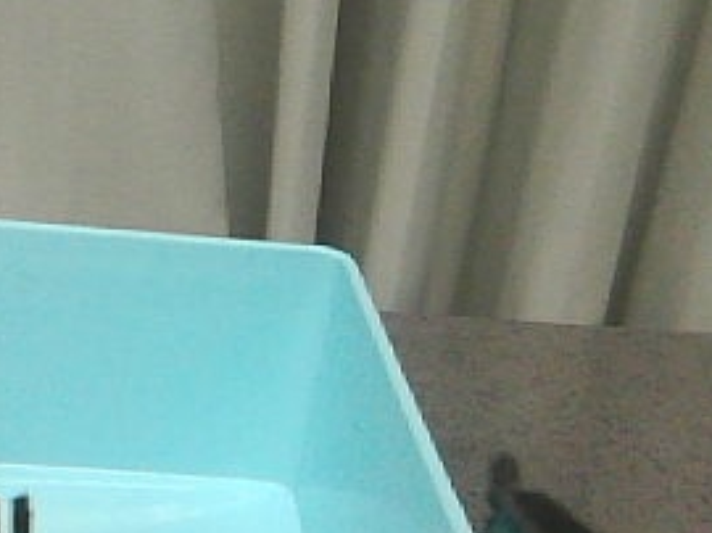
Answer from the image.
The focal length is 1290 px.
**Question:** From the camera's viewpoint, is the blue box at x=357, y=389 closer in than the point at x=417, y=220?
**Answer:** yes

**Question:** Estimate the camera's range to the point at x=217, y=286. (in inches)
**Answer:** roughly 19.1 inches

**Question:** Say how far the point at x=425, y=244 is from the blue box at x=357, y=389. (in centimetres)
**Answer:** roughly 31.9 centimetres

